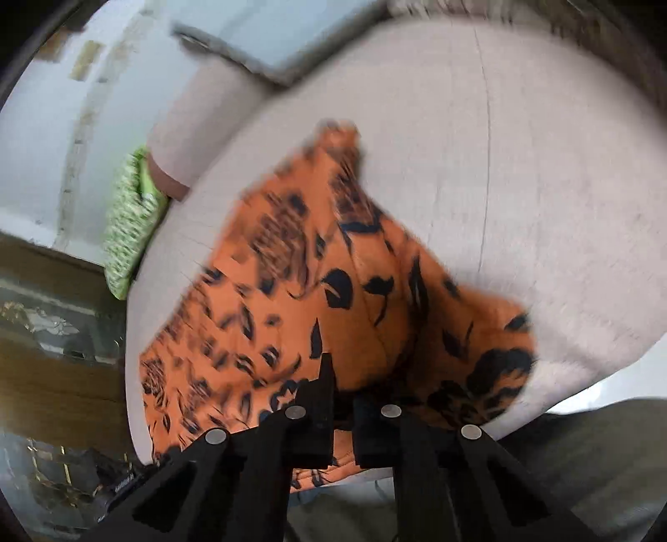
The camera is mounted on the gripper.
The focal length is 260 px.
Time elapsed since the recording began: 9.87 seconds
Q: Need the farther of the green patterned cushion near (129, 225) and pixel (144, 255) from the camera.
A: pixel (144, 255)
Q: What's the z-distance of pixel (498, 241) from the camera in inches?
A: 5.2 inches
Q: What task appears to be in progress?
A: Handling or folding a cloth
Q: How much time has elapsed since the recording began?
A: 9.87 seconds
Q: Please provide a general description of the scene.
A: A dark two-fingered gripper reaches towards an orange cloth with a black floral and leaf pattern, which lies on a pale upholstered surface. A green patterned cushion and brown furniture with glass panels are visible on the left. Part of a grey-green fabric appears at the lower right.
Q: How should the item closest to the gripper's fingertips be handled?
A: It should be grasped gently by an edge and moved slowly, so that the thin fabric neither snags nor bunches up.
